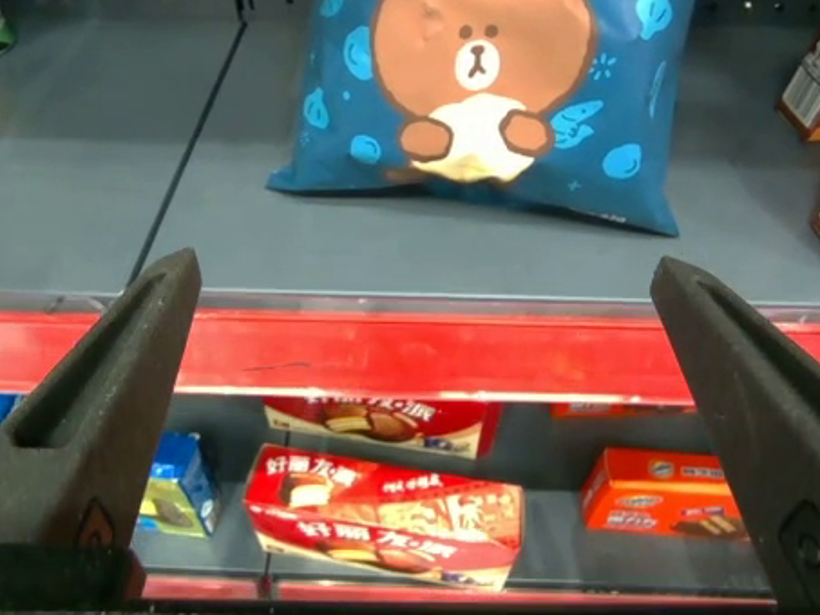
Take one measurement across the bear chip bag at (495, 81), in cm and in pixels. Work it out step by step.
True span: about 16.6 cm
Edge pixels: (307, 63), (674, 98)
Apparent span = sqrt((674 - 307)^2 + (98 - 63)^2) = 369 px
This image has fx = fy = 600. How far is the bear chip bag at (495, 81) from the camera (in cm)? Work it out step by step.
Distance from the camera = focal length * true span / apparent span = 600 * 16.6 / 369 = 27.0 cm
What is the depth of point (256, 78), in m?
0.41
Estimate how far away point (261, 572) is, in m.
0.61
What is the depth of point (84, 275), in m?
0.29
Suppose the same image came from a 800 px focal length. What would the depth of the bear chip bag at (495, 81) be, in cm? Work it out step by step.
Distance from the camera = focal length * true span / apparent span = 800 * 16.6 / 369 = 36.0 cm
